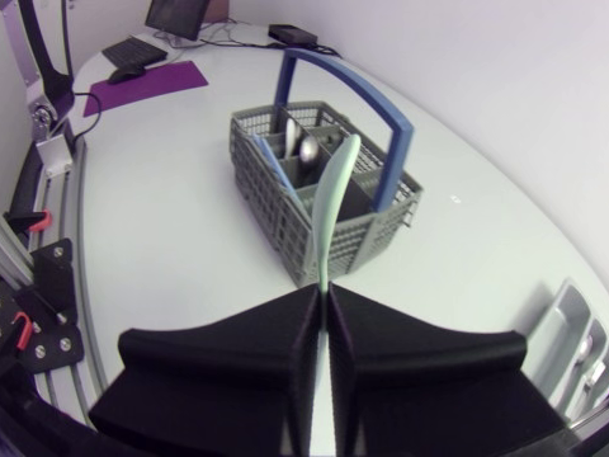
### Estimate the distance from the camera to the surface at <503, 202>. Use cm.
From the lens, the surface at <503, 202> is about 52.3 centimeters away.

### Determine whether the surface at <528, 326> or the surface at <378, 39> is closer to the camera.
For the surface at <528, 326> versus the surface at <378, 39>, closer to the camera is the surface at <528, 326>.

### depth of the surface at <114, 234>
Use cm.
The distance from the camera to the surface at <114, 234> comes out to 34.3 centimeters.

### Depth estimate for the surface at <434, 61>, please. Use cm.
The surface at <434, 61> is at a depth of 67.3 centimeters.

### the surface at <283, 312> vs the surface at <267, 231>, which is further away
From the camera's viewpoint, the farther of the surface at <283, 312> and the surface at <267, 231> is the surface at <267, 231>.

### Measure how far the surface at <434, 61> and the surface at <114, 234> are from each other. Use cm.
The estimated distance from the surface at <114, 234> to the surface at <434, 61> is 87.2 centimeters.

